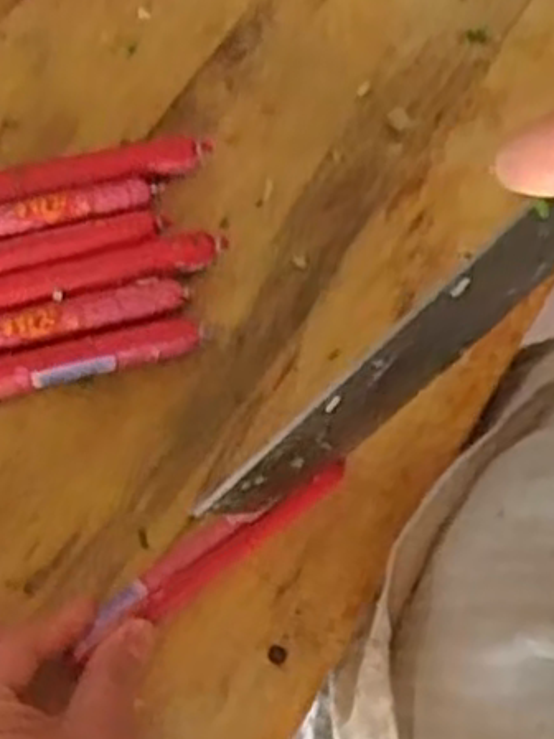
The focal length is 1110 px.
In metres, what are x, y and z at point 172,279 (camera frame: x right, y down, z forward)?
(-0.046, -0.039, 0.480)

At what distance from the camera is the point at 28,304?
1.532 ft

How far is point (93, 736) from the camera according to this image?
370 millimetres

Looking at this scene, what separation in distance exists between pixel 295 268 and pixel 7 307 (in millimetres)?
132

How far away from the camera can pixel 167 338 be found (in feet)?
1.544

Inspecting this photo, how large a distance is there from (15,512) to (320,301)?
165 mm

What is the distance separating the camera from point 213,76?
543 mm

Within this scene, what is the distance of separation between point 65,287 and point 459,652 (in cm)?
22.3

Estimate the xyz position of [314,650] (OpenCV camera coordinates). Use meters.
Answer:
(0.014, 0.110, 0.435)

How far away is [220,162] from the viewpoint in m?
0.522

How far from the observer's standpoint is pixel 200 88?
1.764 ft

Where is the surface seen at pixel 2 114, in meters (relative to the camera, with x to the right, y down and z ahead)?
(-0.132, -0.122, 0.522)

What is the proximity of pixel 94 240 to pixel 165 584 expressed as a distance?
0.505 feet

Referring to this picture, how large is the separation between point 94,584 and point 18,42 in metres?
0.273

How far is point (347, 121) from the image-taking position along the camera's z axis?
539 mm

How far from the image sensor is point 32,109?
52.4cm

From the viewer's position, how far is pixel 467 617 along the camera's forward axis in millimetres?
365

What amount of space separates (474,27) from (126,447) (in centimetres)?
28.0
